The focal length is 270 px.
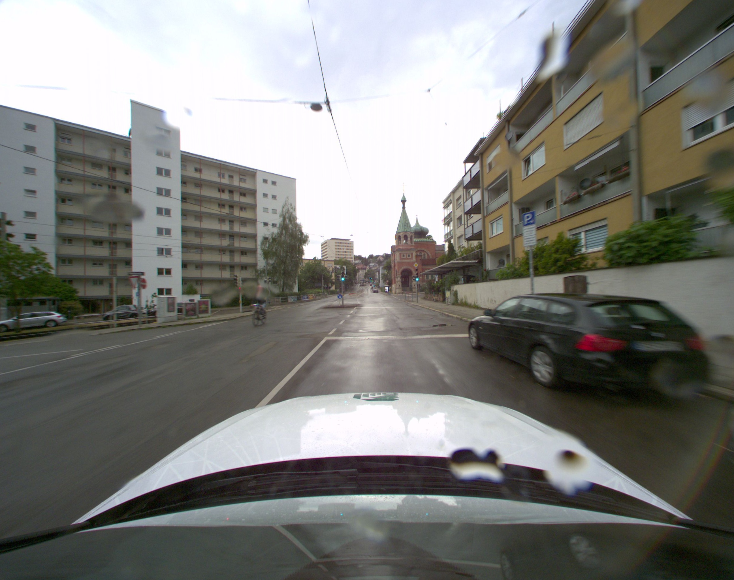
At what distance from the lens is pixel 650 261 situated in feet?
23.6

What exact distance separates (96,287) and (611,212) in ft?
186

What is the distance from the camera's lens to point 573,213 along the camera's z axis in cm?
1399

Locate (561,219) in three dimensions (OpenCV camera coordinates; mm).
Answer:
(10308, -3719, 14919)

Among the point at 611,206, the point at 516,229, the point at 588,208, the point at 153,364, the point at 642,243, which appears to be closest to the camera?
the point at 153,364

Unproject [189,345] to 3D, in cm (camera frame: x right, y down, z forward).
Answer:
(-537, 164, 807)

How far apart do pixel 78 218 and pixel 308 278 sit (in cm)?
4655

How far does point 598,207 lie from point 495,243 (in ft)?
32.9

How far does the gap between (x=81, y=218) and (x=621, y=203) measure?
57.2m

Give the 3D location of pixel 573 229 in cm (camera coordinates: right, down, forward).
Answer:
(1042, -301, 1422)

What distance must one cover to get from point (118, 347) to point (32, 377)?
9.91 ft

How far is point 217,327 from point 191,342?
3.57 meters

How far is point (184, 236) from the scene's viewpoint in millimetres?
45877

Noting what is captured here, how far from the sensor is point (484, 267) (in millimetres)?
24090

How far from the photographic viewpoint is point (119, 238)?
40.9 m

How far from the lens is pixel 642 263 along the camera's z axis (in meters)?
7.40

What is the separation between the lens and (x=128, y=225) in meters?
41.5

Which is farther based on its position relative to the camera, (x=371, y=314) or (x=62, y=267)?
(x=62, y=267)

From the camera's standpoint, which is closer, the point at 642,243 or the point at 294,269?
the point at 642,243

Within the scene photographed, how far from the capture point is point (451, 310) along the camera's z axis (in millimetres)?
16765

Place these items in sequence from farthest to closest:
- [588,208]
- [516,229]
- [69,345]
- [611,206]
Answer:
[516,229]
[588,208]
[611,206]
[69,345]

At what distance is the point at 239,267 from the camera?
50.7 m

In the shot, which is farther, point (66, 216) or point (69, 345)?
point (66, 216)
